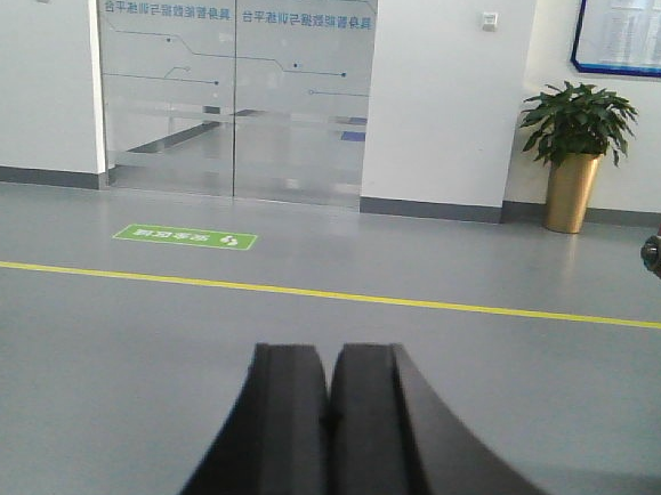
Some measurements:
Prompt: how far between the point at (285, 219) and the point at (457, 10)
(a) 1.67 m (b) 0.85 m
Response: a

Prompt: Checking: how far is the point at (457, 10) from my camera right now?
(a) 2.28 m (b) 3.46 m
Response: b

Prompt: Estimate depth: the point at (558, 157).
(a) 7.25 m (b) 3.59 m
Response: b

